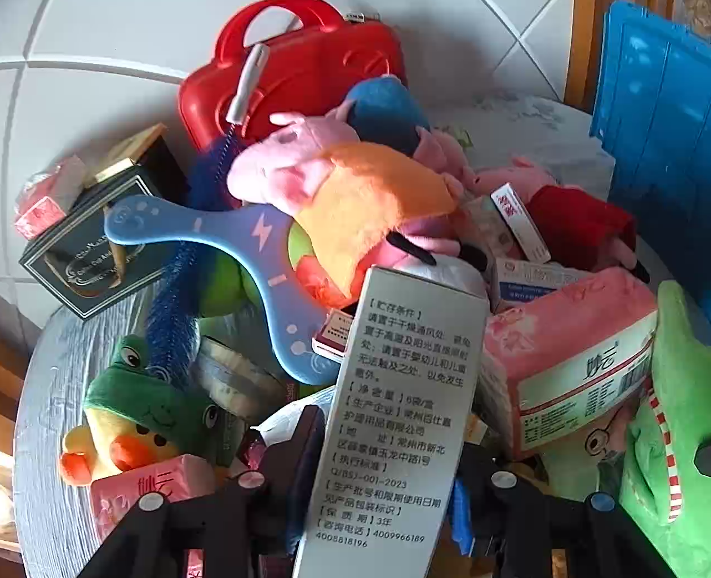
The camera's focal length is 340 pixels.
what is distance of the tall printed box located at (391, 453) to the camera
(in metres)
Looks like 0.075m.
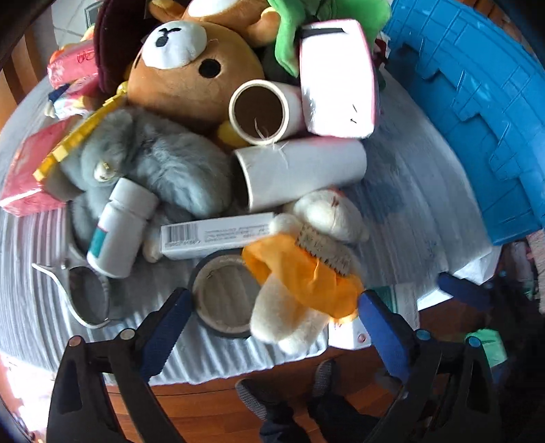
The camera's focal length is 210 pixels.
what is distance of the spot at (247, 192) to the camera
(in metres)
Looks like 0.143m.
